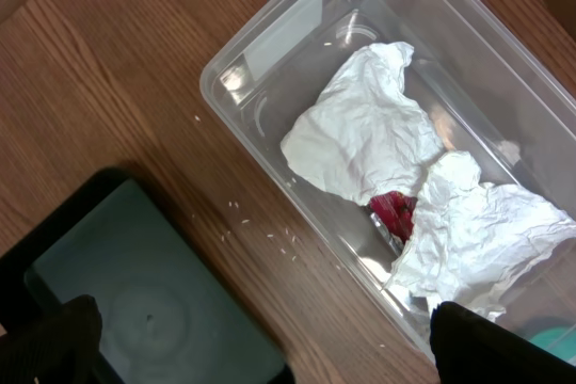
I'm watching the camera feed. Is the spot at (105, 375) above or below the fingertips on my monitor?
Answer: below
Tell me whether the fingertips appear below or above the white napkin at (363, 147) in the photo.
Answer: below
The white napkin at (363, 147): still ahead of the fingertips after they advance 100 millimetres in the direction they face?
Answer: yep
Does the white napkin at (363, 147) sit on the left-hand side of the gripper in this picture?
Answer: nope
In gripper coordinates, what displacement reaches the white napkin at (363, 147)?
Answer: 84 millimetres to the right; 26 millimetres down; 221 millimetres forward
